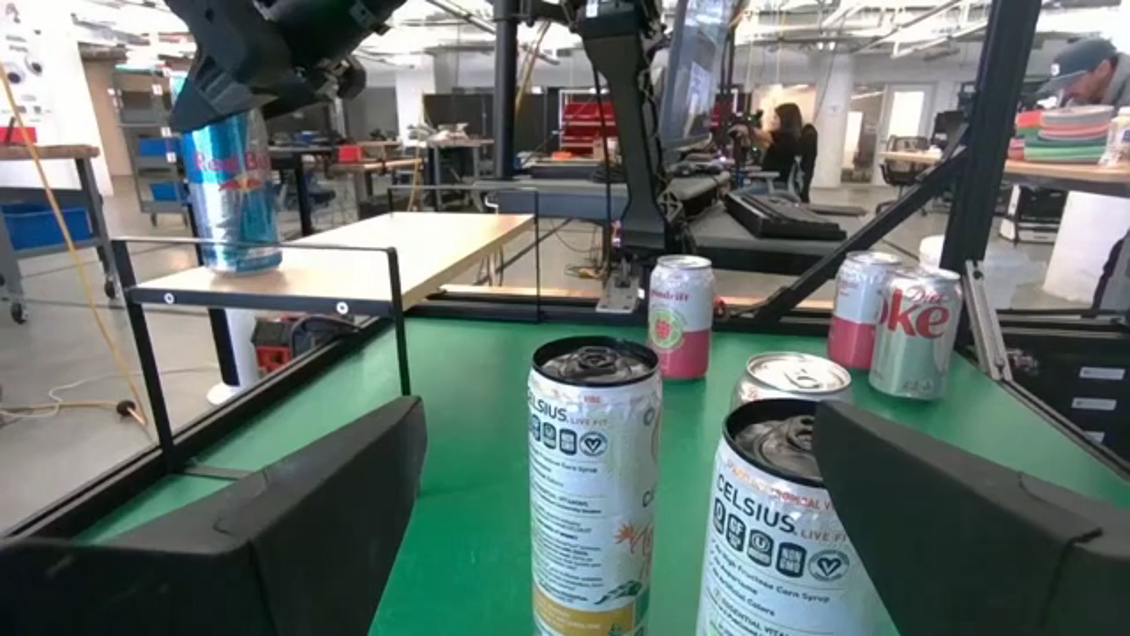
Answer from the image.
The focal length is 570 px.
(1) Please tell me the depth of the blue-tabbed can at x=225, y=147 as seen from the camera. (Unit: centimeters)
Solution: 39.8 centimeters
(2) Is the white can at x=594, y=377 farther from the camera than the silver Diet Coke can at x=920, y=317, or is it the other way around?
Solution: the silver Diet Coke can
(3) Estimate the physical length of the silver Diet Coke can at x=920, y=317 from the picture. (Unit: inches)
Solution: 5.0 inches
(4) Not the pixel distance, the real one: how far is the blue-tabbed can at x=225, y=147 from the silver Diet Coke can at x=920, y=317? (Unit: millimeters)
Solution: 605 millimeters
